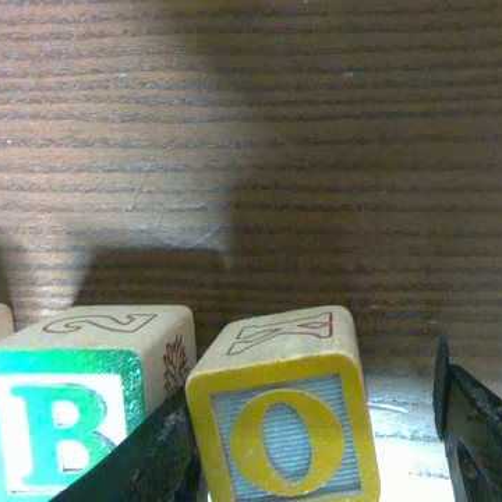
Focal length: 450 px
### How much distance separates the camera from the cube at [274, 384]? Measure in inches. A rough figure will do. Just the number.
3

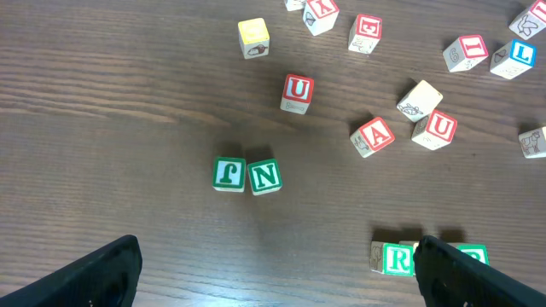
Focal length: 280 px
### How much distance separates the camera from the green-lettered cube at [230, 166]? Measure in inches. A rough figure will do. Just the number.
11

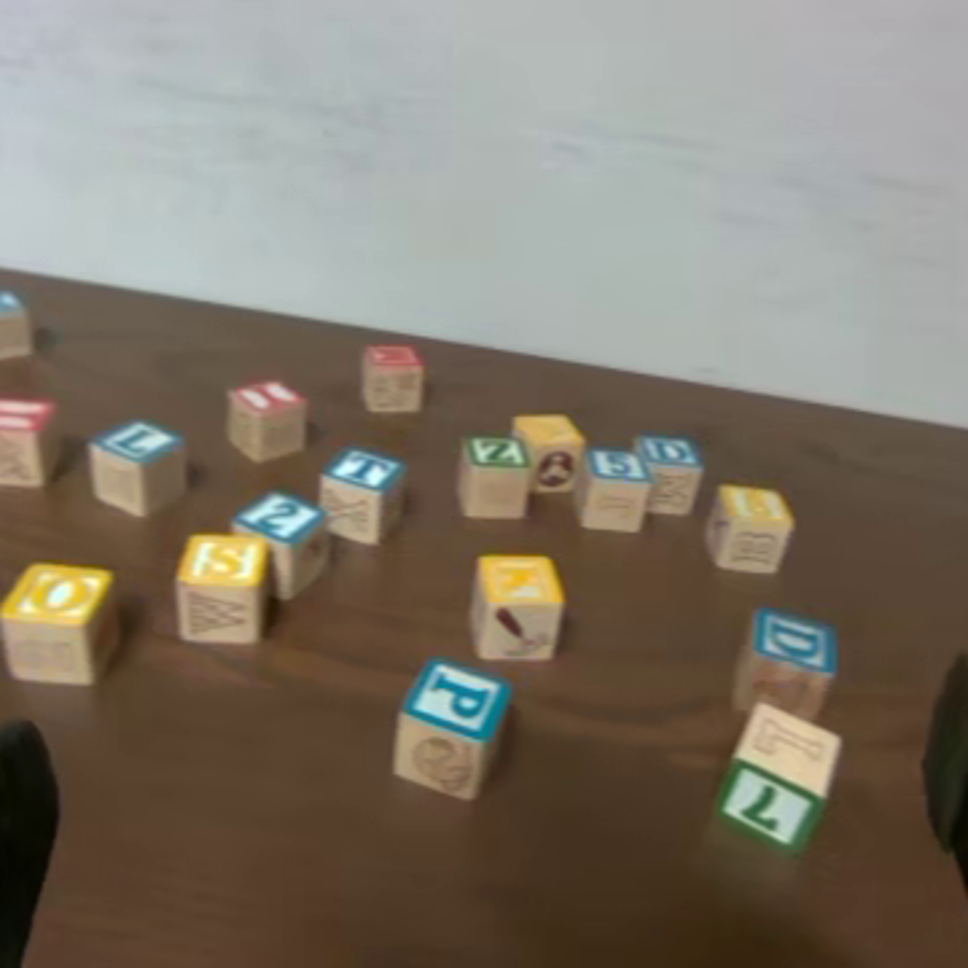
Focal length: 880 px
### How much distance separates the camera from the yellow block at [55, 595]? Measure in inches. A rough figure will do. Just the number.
12

